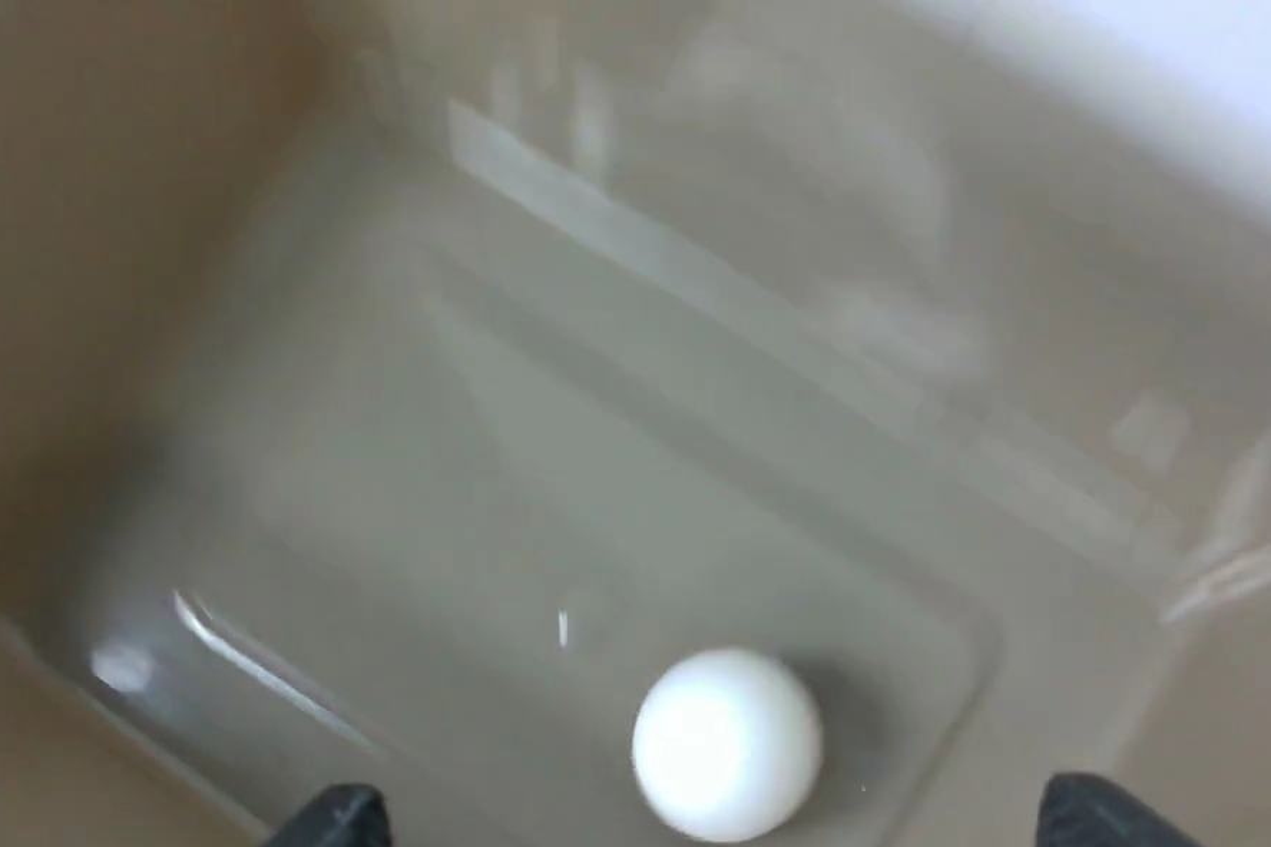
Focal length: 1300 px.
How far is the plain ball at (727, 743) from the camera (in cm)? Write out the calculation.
Real size ≈ 3.6 cm
Edges: (727, 649), (727, 841)
Apparent size = 841 − 649 = 192 px
Distance = focal length × real size / apparent size = 1300 × 3.6 / 192 = 24.4 cm
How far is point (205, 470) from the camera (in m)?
0.30
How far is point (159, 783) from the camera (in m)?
0.28
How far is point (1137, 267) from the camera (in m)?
0.24
